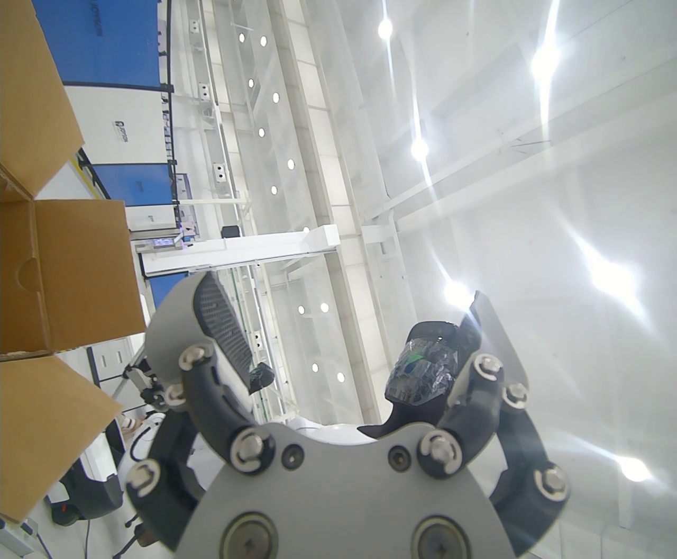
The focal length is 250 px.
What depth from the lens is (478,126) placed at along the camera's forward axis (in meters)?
3.504

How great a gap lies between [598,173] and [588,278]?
1256 millimetres

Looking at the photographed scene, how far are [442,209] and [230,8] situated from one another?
7335 millimetres

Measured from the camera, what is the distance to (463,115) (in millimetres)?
3610

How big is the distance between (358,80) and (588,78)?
3756 millimetres

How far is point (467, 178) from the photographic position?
3.833 meters

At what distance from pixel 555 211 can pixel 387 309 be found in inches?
129.88

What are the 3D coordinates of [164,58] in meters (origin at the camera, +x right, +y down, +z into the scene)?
(-1.599, -1.942, 2.053)

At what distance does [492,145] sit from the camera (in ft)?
11.179

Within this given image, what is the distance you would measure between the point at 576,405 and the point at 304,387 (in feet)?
18.828

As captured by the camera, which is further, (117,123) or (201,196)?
(201,196)

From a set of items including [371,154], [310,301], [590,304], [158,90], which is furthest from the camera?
[310,301]

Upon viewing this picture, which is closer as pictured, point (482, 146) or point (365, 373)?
point (482, 146)

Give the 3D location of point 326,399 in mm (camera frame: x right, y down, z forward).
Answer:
(-476, 3107, 6485)

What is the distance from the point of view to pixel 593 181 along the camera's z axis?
2731 millimetres

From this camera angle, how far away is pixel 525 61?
9.358 feet

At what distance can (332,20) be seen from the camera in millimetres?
4797

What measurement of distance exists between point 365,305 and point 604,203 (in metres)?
4.050

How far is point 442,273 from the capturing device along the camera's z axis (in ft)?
14.740

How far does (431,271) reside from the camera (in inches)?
181.76

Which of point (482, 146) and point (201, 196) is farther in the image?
point (201, 196)

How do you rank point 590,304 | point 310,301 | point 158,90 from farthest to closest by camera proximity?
point 310,301 → point 590,304 → point 158,90

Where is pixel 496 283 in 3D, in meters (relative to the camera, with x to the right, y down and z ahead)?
(2.326, 0.075, 3.863)
